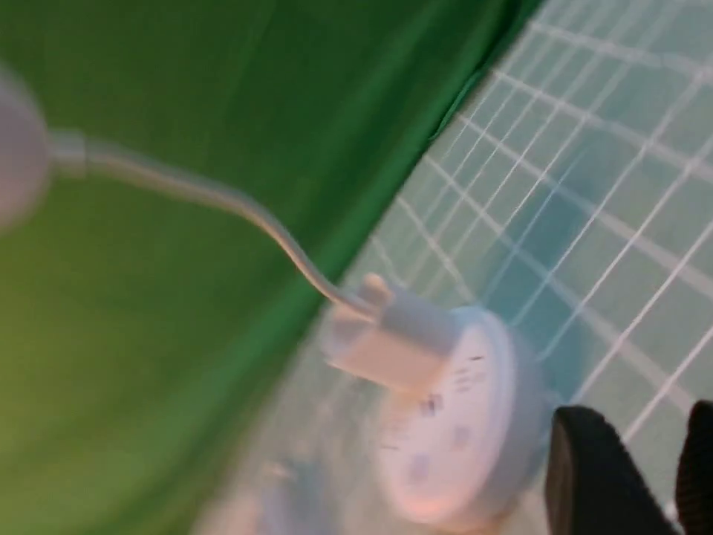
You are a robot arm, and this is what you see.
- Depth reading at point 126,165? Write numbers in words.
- Thirty-four centimetres
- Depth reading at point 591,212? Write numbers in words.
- Forty centimetres
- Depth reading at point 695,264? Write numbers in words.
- Thirty-two centimetres
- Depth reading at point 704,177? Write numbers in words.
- Thirty-three centimetres
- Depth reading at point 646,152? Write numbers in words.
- Thirty-eight centimetres
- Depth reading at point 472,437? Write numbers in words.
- Thirty-six centimetres
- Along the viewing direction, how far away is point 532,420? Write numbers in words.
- Thirty-six centimetres
